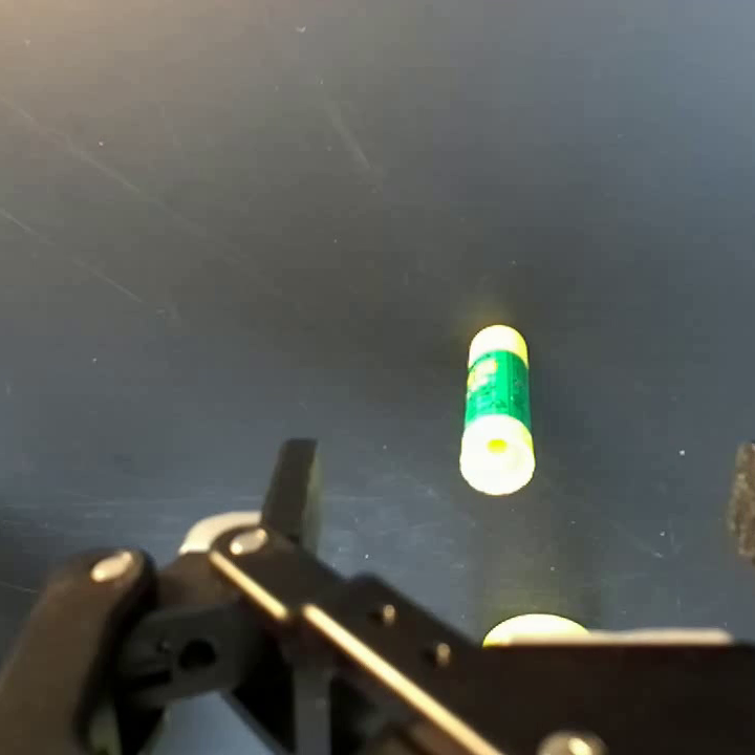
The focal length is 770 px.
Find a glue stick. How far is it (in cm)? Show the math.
Position in the image: (496, 462)
Edge pixels: (466, 410), (529, 410)
Span in pixels = 529 - 466 = 63 px
Real span: about 2.8 cm
Depth = focal length * real span / span in pixels = 770 * 2.8 / 63 = 34.2 cm
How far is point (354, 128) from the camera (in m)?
0.38
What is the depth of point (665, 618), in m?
0.50
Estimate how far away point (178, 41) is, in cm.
36.9
